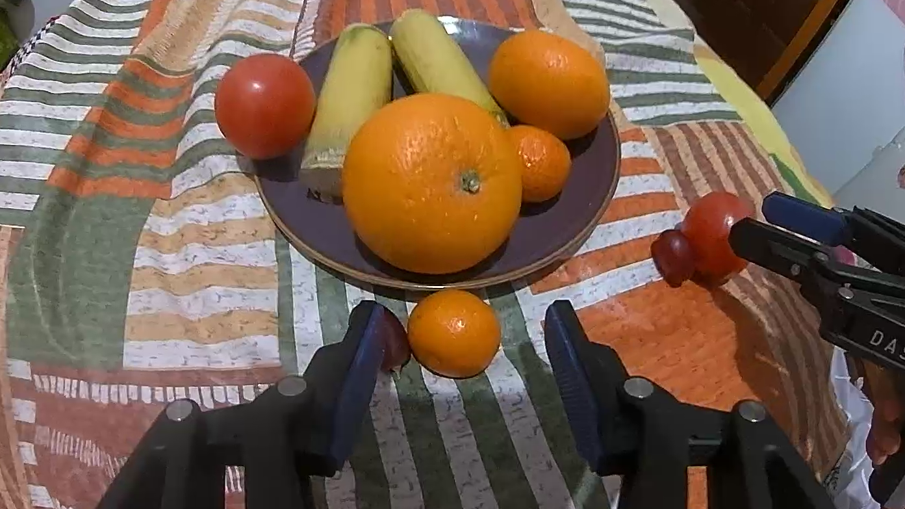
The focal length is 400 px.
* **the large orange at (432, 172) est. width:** 6.2 cm.
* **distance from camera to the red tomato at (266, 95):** 14.8 cm.
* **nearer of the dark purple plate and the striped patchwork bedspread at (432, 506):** The striped patchwork bedspread.
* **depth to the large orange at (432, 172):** 12.2 cm.
